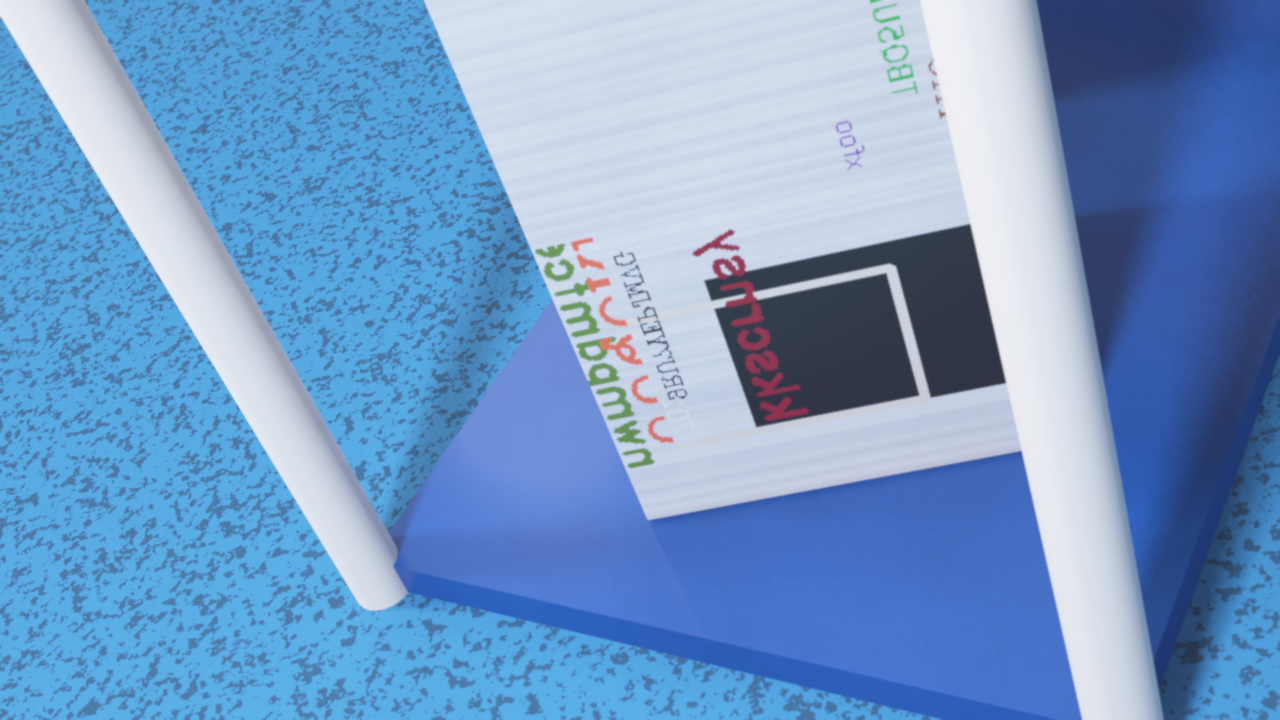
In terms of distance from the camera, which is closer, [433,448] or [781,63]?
[781,63]

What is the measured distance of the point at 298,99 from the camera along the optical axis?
1.729ft

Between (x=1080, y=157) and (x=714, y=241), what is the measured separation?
0.12 meters

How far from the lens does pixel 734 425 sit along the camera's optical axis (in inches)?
13.30

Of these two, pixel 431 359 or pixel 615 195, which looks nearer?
pixel 615 195

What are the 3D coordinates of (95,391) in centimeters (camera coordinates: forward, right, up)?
(45.3, -13.2, -0.8)

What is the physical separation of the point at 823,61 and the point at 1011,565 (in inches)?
3.82

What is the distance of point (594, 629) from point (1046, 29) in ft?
0.61

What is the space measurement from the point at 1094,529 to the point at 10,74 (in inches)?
17.41

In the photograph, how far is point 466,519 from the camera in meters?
0.37

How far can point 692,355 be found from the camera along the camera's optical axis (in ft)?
1.07

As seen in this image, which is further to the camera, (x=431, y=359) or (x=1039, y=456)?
(x=431, y=359)

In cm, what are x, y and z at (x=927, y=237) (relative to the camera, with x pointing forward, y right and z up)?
(30.7, 4.7, 2.0)

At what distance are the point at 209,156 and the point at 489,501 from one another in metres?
0.19

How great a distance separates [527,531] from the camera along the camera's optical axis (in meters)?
0.36

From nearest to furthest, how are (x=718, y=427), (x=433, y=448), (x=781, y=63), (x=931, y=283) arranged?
(x=781, y=63) → (x=931, y=283) → (x=718, y=427) → (x=433, y=448)

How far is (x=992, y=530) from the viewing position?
0.33m

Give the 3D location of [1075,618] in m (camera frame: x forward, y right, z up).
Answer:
(0.266, 0.062, -0.037)

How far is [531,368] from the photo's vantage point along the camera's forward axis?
0.40m

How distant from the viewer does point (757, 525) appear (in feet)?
1.14

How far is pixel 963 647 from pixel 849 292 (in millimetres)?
63

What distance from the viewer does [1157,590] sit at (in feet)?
1.02

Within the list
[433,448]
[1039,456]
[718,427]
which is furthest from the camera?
[433,448]
